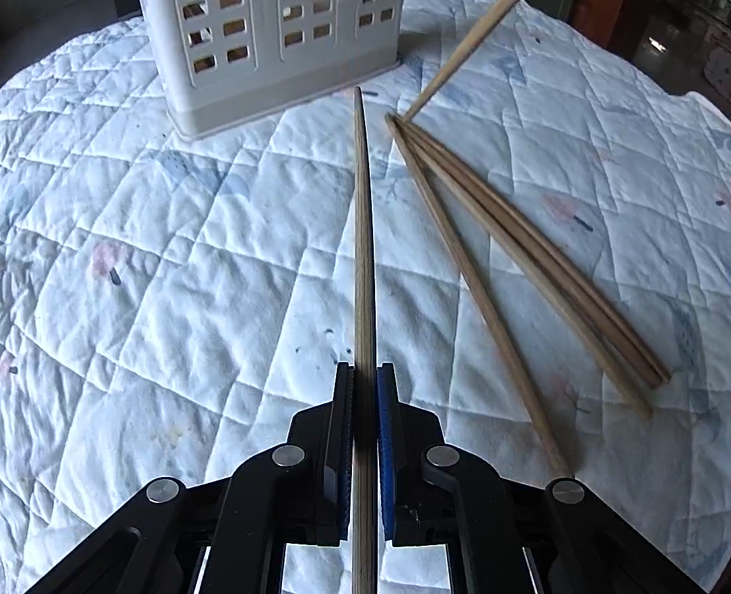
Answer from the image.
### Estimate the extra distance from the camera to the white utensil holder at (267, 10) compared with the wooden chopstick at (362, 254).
1.5 inches

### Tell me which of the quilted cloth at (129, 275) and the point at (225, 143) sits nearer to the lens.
the quilted cloth at (129, 275)

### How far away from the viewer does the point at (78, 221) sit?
8.2 inches

